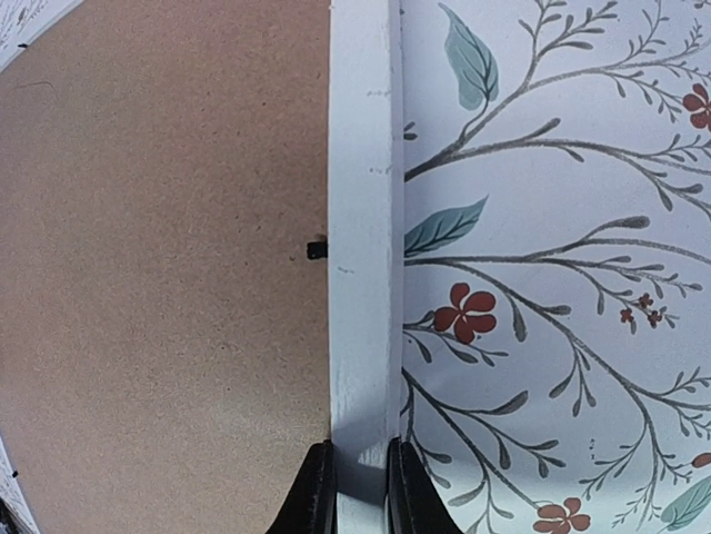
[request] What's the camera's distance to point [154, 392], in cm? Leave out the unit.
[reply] 11.8
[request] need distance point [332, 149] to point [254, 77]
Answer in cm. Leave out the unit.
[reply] 3.9
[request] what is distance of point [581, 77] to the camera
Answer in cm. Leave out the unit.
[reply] 7.8
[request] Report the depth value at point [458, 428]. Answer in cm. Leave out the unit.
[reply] 9.6
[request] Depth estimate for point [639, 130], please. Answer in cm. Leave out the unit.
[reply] 7.4
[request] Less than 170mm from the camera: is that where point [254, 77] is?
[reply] Yes
